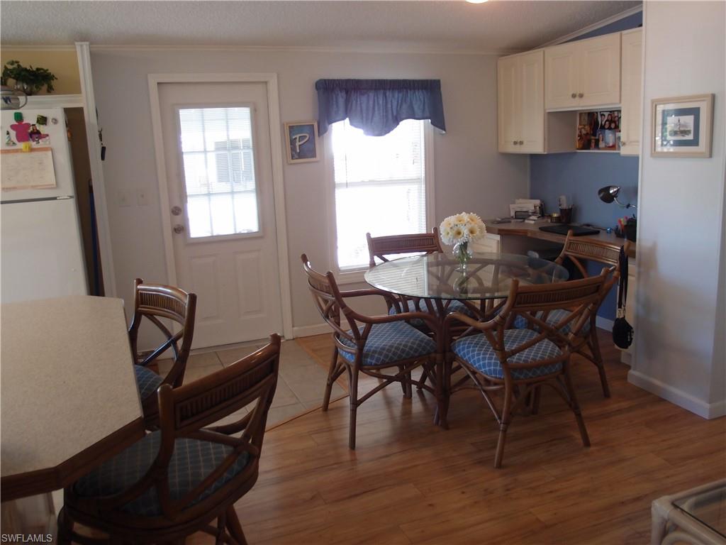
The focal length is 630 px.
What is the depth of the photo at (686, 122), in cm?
324.2
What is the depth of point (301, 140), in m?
4.767
